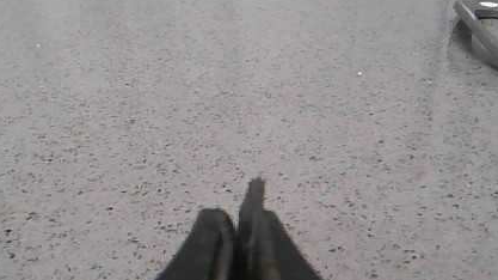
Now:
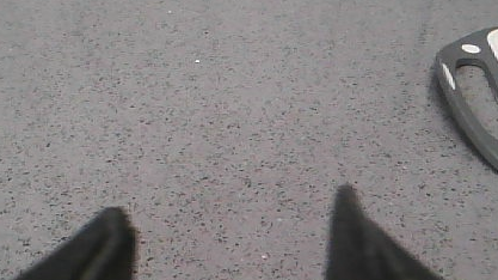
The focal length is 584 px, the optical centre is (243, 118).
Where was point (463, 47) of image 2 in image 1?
[482, 3]
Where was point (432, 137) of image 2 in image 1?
[456, 62]
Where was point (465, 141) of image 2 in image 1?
[490, 64]
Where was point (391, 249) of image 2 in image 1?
on the gripper
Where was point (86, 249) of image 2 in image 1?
on the gripper
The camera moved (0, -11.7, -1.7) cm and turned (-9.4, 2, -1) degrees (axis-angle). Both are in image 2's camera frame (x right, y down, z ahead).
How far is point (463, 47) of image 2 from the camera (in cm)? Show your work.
In image 1: (482, 3)
Lens distortion: small
With the camera's turn undone = (482, 3) rotated by (9.4, -2, 1) degrees = (472, -94)
Shift in y = -94 - 47 = -141 px
Pixels from centre = -94 - 118 = -212 px
Depth = (focal length · move down - pixels from centre · move ahead) / shift = (584 · (-11.7) - (-212) · (-1.7)) / (-141) = (-6832.8 - 360.4) / (-141) = -7193.2 / (-141) = 51.0 cm
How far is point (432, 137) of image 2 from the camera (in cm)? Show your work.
In image 1: (456, 62)
Lens distortion: small
With the camera's turn undone = (456, 62) rotated by (9.4, -2, 1) degrees = (441, -32)
Shift in y = -32 - 137 = -169 px
Pixels from centre = -32 - 118 = -150 px
Depth = (focal length · move down - pixels from centre · move ahead) / shift = (584 · (-11.7) - (-150) · (-1.7)) / (-169) = (-6832.8 - 255) / (-169) = -7087.8 / (-169) = 41.9 cm
